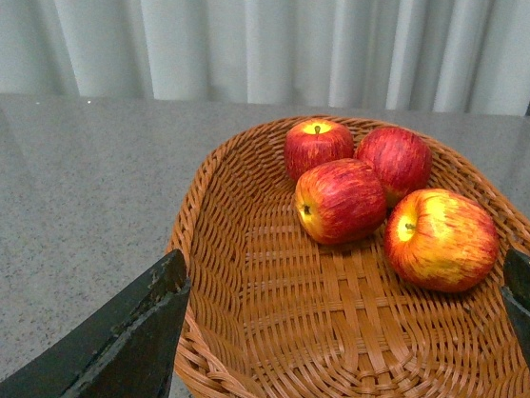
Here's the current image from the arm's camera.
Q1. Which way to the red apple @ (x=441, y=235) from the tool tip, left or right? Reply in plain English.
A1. To center on the red apple @ (x=441, y=235), the arm must translate right.

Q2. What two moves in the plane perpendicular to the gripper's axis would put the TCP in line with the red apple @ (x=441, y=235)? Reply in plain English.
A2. The alignment correction needed for the red apple @ (x=441, y=235) in the end effector's frame is 7.5 cm right and 8.4 cm down.

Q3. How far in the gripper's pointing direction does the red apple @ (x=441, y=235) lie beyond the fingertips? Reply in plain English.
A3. The approach-axis offset between the TCP and the red apple @ (x=441, y=235) is 10.6 cm.

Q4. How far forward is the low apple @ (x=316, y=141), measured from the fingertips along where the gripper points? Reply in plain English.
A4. Ignoring sideways offset, the low apple @ (x=316, y=141) is ahead of the fingertips along the tool axis by 22.9 cm.

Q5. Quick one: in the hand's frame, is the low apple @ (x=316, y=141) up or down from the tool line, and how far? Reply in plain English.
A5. For the arm to point straight at the low apple @ (x=316, y=141), its up/down shift in the tool frame is 7.7 cm down.

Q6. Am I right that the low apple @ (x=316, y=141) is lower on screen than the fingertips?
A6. No.

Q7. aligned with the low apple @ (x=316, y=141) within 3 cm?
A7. No

